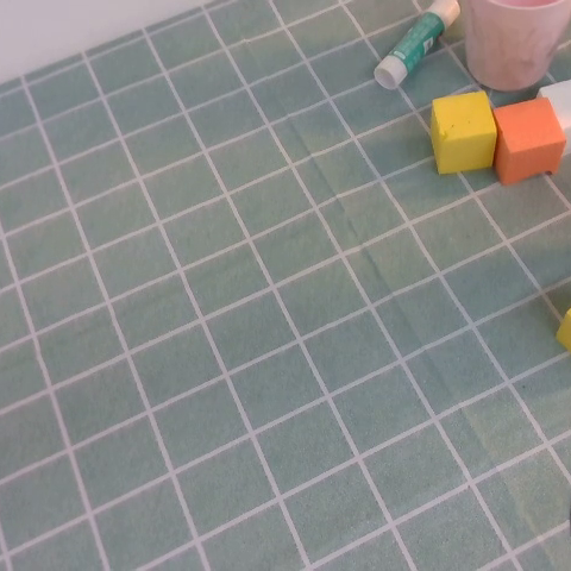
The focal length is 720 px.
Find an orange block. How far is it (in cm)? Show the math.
Location: (531, 145)
Edge pixels: (518, 104), (535, 174)
Span in the image = √((535 − 518)² + (174 − 104)²) = 72 px
Real span ≈ 4.5 cm
Depth = focal length × real span ÷ span in the image = 720 × 4.5 ÷ 72 = 45.0 cm
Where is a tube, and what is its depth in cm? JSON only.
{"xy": [412, 48], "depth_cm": 49.8}
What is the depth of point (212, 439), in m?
0.402
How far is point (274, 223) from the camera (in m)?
0.462
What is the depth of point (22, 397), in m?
0.419
